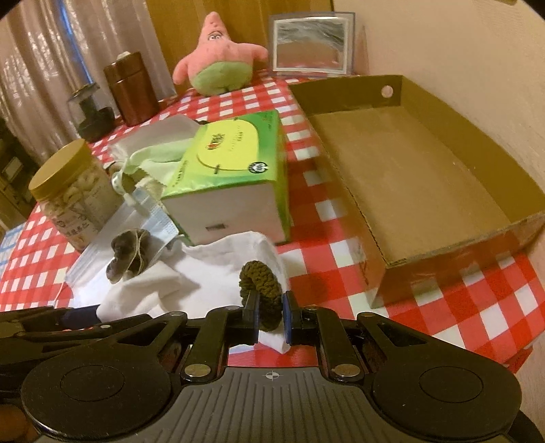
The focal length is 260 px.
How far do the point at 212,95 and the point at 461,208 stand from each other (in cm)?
58.5

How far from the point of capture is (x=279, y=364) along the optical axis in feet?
0.569

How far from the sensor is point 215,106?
1.679 ft

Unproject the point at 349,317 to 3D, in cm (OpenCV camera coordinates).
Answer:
(6.2, 6.5, 18.8)

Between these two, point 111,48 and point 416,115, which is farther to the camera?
point 111,48

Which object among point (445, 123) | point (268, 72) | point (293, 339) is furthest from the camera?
point (268, 72)

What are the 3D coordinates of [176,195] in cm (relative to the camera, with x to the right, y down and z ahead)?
(-7.6, -3.2, 19.4)

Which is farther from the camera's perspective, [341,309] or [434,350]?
[341,309]

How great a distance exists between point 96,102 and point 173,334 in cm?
79.3

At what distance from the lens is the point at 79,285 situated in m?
0.253

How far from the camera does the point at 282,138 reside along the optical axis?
26.2cm

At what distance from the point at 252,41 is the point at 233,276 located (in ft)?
2.247

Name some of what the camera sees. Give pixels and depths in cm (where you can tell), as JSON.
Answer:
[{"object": "white cloth", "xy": [211, 273], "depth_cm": 22.3}, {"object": "olive-brown knitted hair tie", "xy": [261, 283]}, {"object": "open cardboard box", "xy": [409, 170], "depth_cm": 27.5}, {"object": "brown canister", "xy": [131, 89], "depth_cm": 50.1}, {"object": "pale green cloth", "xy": [157, 160], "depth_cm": 27.8}, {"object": "pink plush star", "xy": [218, 68], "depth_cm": 49.0}]

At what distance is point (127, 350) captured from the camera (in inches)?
2.50

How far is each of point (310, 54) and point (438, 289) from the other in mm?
562

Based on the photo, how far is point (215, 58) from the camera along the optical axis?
0.475 m

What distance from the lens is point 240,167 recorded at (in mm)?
192

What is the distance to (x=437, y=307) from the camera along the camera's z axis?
17.3 cm
